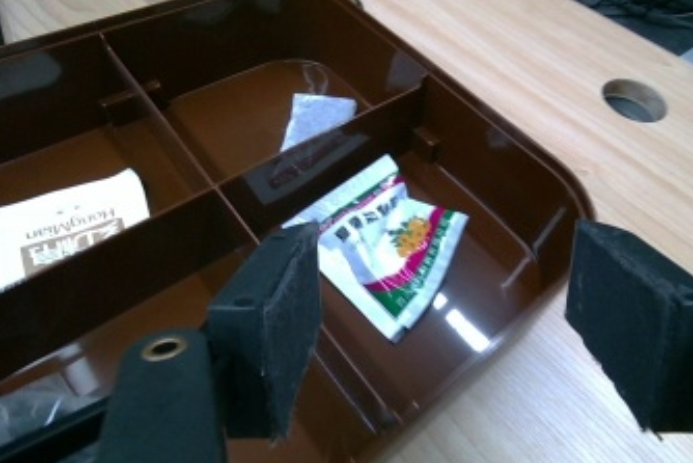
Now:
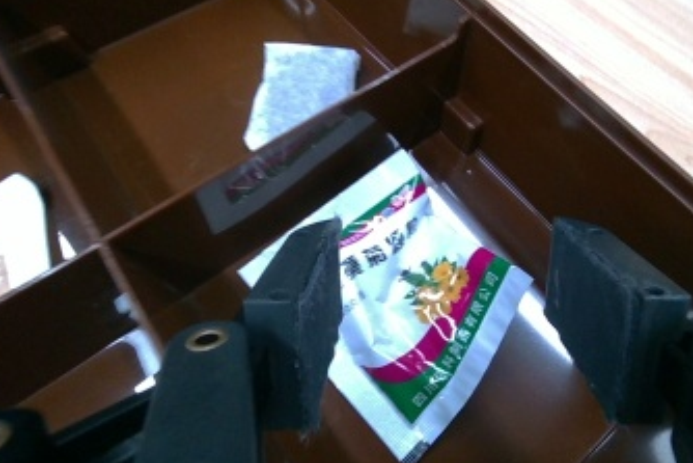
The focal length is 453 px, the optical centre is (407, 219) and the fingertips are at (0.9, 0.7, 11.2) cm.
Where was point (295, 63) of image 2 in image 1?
[313, 106]
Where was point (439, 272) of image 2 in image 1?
[412, 225]
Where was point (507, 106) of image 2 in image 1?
[455, 134]
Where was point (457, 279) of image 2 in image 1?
[423, 227]
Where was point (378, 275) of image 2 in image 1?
[373, 230]
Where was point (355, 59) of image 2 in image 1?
[354, 105]
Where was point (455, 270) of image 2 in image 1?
[422, 222]
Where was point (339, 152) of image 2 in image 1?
[347, 153]
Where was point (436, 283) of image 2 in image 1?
[410, 231]
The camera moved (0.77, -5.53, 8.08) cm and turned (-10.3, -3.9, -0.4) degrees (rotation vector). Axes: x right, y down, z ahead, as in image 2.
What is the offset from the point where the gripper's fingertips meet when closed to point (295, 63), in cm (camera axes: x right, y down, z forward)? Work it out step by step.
In image 1: (313, 106)
Lens distortion: small
Corrected for the turn = (313, 106) rotated by (10.3, 3.9, 0.4) degrees = (341, 16)
Shift in y = 16 - 63 = -47 px
Pixels from centre = 16 - 219 = -203 px
Depth = (focal length * move down - pixels from centre * move ahead) / shift = (453 * (-5.53) - (-203) * 8.08) / (-47) = (-2505.09 - (-1640.24)) / (-47) = -864.85 / (-47) = 18.4 cm
Right of the camera = (x - centre x) * depth / focal length = (295 - 407) * 18.4 / 453 = -4.5 cm
Down from the camera = (y - centre y) * depth / focal length = (63 - 219) * 18.4 / 453 = -6.3 cm
From the fingertips = (right, down, depth) - fingertips = (-4.5, -6.3, 18.4) - (0.9, 0.7, 11.2) = (-5.4, -7.0, 7.2) cm
Between the fingers? no
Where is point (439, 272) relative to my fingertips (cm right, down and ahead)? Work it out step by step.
In image 1: (412, 225)
Lens distortion: small
Corrected for the turn = (412, 225) rotated by (10.3, 3.9, 0.4) degrees = (444, 143)
Shift in y = 143 - 272 = -129 px
Pixels from centre = 143 - 219 = -76 px
Depth = (focal length * move down - pixels from centre * move ahead) / shift = (453 * (-5.53) - (-76) * 8.08) / (-129) = (-2505.09 - (-614.08)) / (-129) = -1891.01 / (-129) = 14.7 cm
Right of the camera = (x - centre x) * depth / focal length = (439 - 407) * 14.7 / 453 = 1.0 cm
Down from the camera = (y - centre y) * depth / focal length = (272 - 219) * 14.7 / 453 = 1.7 cm
From the fingertips = (right, down, depth) - fingertips = (1.0, 1.7, 14.7) - (0.9, 0.7, 11.2) = (0.1, 1.0, 3.5) cm
Between the fingers? no
